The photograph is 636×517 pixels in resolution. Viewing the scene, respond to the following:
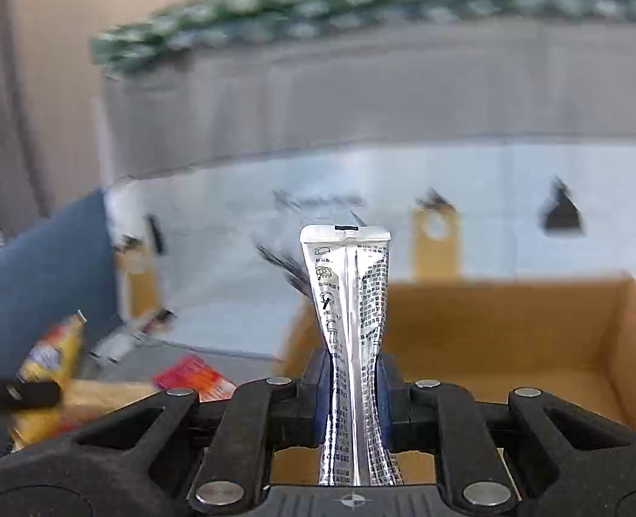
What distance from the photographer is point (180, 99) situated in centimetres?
62.7

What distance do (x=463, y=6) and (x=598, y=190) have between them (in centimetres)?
29.6

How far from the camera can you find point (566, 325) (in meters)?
0.350

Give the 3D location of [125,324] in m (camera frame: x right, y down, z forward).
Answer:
(-0.274, 0.092, 0.597)

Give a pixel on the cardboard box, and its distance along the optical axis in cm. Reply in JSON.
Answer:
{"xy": [510, 334], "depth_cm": 36.7}

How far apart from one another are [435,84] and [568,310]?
0.340 m

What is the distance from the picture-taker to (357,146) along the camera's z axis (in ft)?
1.922

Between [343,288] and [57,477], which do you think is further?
[343,288]

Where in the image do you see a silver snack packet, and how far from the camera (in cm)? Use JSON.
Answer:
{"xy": [353, 298], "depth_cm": 13.6}

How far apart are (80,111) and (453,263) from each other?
2.757ft

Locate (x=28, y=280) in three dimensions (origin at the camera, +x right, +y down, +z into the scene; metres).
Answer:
(-0.351, 0.026, 0.467)

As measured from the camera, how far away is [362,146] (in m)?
0.584

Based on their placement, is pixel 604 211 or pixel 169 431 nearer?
pixel 169 431

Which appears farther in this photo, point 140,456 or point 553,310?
point 553,310

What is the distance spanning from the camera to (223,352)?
550 millimetres

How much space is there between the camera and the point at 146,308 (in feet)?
2.022

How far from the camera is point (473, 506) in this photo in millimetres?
53

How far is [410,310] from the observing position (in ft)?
1.236

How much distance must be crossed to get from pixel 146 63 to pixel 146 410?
2.182 feet
